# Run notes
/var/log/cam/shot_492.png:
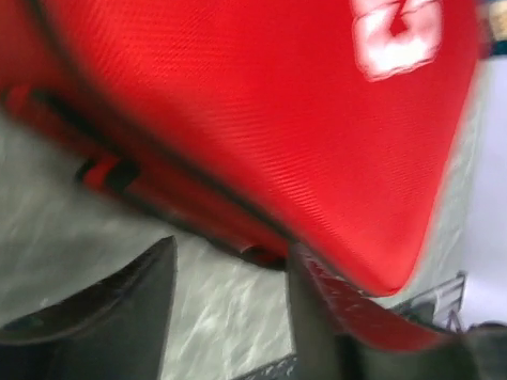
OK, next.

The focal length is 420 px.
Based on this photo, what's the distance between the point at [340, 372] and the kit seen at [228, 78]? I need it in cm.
8.4 centimeters
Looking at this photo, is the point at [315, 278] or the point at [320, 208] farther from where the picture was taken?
the point at [320, 208]
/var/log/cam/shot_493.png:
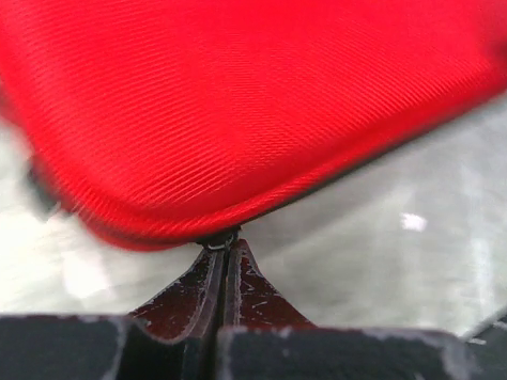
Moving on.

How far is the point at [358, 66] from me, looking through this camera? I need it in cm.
13.8 centimeters
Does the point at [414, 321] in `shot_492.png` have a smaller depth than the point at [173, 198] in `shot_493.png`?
no
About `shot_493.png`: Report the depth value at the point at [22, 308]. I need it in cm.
17.5 centimeters
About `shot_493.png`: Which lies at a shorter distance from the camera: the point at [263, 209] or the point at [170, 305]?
the point at [170, 305]
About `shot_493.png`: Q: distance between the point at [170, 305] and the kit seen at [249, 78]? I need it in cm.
7.2 centimeters
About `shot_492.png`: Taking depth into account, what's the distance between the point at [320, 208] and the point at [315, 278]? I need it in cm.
5.9 centimeters
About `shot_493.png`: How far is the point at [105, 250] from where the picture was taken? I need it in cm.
19.0 centimeters
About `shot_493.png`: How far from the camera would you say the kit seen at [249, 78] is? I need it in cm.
12.7 centimeters
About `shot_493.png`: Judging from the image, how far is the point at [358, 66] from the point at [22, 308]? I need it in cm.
16.6 centimeters
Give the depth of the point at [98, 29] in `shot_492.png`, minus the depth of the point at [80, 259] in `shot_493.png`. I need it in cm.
-9.2 centimeters
